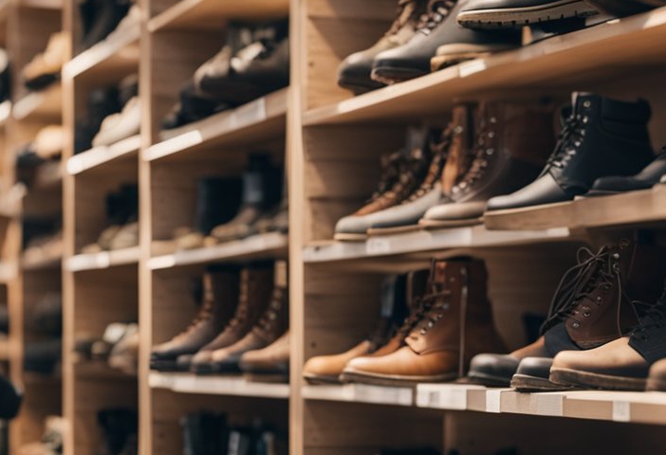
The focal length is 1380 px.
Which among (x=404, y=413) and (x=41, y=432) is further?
(x=41, y=432)

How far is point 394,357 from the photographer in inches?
108

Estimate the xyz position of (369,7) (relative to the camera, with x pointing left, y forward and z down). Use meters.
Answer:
(-0.09, 3.30, -0.52)

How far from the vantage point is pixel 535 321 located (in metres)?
2.84

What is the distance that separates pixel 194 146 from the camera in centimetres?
389

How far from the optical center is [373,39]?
329 centimetres

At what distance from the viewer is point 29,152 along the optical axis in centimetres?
548

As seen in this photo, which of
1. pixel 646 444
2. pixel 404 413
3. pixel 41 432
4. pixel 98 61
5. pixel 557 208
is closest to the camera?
pixel 557 208

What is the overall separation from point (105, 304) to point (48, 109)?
1.19 m

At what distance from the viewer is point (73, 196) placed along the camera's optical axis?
492cm

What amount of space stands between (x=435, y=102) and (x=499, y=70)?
431 mm

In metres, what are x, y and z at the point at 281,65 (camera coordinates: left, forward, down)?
(0.13, 3.46, -0.40)

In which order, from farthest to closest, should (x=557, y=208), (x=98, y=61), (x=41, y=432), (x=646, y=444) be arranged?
(x=41, y=432)
(x=98, y=61)
(x=646, y=444)
(x=557, y=208)

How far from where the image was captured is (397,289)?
301cm

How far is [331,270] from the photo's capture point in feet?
10.5

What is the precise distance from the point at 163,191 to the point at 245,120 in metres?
0.78

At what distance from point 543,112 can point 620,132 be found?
0.38m

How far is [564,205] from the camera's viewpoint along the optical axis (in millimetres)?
2223

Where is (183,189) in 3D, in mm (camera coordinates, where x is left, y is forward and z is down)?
(459, 4242, -118)

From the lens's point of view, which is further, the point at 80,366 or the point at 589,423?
the point at 80,366

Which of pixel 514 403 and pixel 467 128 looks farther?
pixel 467 128

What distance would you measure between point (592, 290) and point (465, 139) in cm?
52

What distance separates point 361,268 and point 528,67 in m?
0.93
